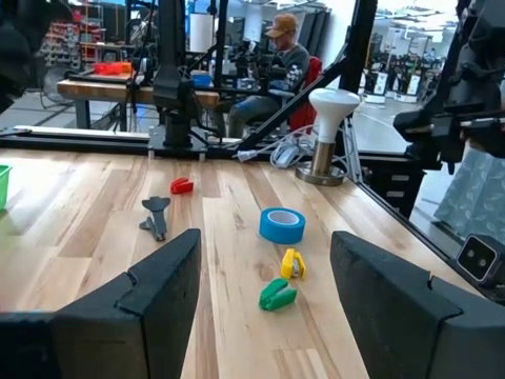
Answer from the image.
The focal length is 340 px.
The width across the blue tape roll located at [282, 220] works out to 2 inches.
